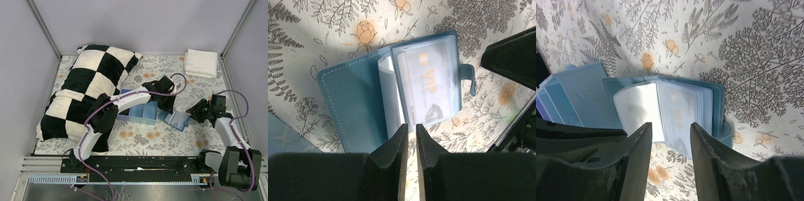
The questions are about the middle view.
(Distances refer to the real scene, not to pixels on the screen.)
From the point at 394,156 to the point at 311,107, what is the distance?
117mm

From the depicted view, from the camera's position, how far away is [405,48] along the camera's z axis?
0.173 m

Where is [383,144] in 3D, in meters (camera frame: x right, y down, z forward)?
(-0.010, 0.024, 0.096)

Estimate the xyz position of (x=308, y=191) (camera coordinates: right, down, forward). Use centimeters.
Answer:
(-1.5, 1.5, 3.1)

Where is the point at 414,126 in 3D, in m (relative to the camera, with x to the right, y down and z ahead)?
(0.015, 0.030, 0.207)

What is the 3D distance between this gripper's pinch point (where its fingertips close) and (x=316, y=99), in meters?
0.089

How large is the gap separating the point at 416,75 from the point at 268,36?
4.88 inches

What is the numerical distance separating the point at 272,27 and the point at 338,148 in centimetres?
11.9

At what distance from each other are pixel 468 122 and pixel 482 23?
0.138m

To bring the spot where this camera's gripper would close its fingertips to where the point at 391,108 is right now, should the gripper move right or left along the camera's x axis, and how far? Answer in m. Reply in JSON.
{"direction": "left", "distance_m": 0.019}

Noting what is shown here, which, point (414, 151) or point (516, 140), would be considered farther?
point (516, 140)

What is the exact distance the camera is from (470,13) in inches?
8.01

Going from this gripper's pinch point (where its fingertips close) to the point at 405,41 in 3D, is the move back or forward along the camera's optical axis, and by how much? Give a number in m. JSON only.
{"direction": "forward", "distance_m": 0.031}

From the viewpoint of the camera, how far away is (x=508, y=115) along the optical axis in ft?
0.995

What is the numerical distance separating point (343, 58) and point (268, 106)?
7.1cm

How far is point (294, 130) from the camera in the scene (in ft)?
0.542

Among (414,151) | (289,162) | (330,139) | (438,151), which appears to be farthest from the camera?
(414,151)

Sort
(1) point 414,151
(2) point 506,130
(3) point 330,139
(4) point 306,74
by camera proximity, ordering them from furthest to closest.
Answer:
1. (2) point 506,130
2. (1) point 414,151
3. (3) point 330,139
4. (4) point 306,74

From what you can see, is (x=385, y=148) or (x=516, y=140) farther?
(x=516, y=140)

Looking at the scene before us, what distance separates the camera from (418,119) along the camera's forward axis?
8.09 inches

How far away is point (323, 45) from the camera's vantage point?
0.506 ft

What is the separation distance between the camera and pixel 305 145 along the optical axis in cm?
16.9

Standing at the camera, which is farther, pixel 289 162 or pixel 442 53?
pixel 442 53

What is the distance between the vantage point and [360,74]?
0.156 metres

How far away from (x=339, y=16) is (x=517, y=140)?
351 mm

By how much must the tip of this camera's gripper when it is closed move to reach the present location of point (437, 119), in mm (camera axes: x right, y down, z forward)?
(35, 3, 67)

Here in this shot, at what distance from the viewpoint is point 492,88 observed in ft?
0.863
